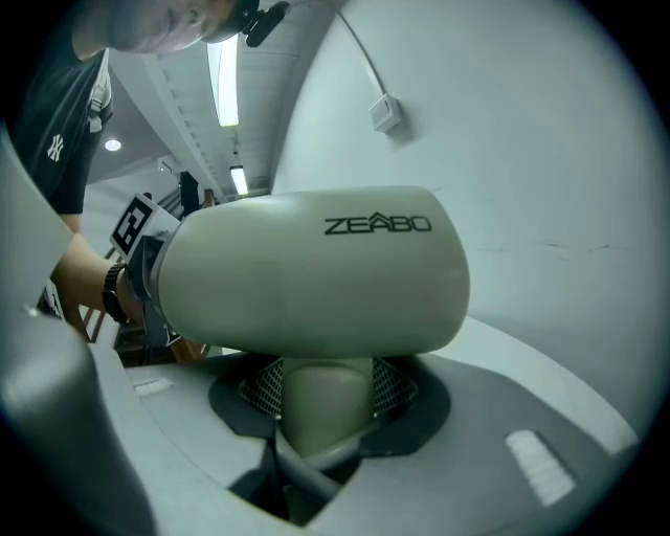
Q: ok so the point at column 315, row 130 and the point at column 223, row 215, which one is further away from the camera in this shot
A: the point at column 315, row 130
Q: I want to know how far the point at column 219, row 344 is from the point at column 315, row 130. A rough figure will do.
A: 113 centimeters
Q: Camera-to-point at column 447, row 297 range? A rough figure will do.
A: 5 centimeters
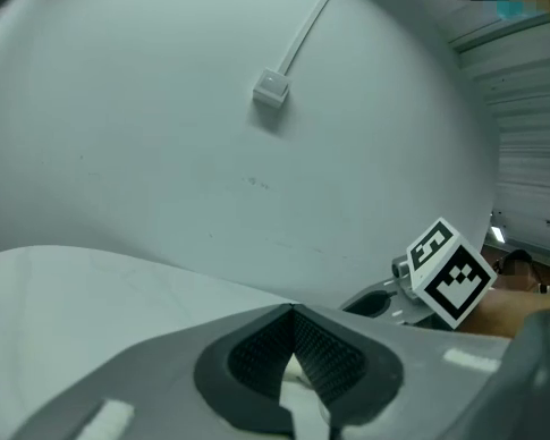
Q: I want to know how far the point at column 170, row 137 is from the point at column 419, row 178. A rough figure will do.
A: 91 centimeters
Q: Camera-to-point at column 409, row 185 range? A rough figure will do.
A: 57 centimeters
